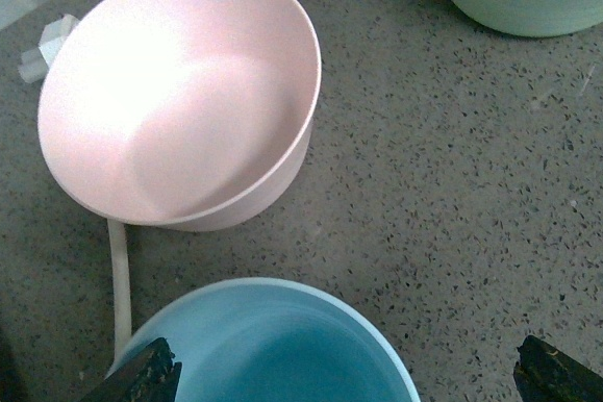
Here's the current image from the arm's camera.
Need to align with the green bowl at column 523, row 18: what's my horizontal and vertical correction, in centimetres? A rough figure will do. right: 9 cm, then up: 7 cm
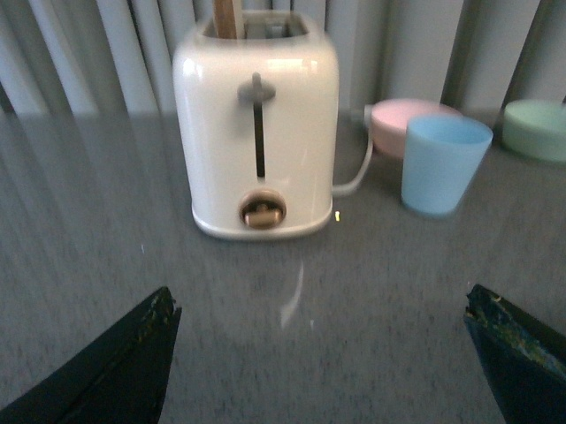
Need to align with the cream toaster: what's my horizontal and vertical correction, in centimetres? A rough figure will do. left: 2 cm, then up: 3 cm
